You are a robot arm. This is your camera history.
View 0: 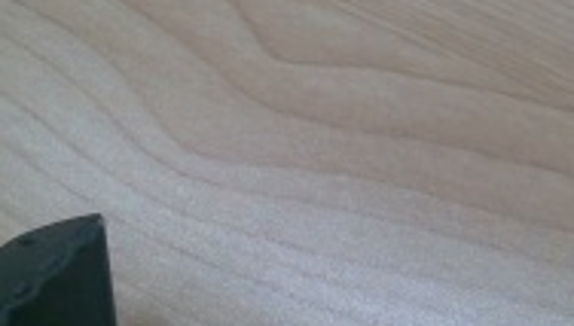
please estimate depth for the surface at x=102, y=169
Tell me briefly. Maybe 117 millimetres.
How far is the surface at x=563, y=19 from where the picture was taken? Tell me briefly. 125 millimetres.
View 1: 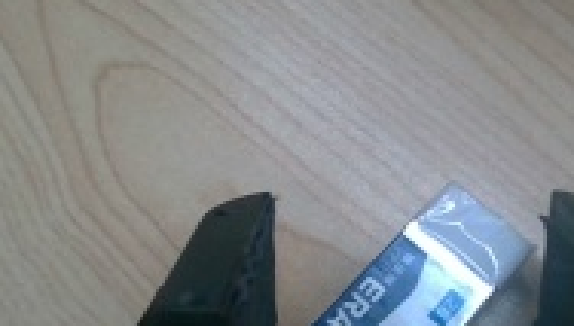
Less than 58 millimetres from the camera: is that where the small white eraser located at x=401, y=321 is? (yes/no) No
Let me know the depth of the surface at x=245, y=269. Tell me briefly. Somewhere near 77 millimetres.
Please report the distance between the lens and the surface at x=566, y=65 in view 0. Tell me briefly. 120 millimetres from the camera.
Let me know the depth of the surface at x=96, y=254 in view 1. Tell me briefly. Depth: 119 millimetres.
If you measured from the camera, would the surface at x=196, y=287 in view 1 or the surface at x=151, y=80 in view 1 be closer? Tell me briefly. the surface at x=196, y=287 in view 1
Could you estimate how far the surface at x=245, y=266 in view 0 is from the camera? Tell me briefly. 105 millimetres, roughly.
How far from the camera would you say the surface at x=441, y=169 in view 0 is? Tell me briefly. 110 millimetres or so.
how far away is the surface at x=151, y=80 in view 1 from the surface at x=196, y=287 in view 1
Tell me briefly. Roughly 73 millimetres in a straight line.
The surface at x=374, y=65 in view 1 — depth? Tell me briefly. The camera is 130 millimetres from the surface at x=374, y=65 in view 1.
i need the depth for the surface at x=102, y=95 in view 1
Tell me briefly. Roughly 135 millimetres.
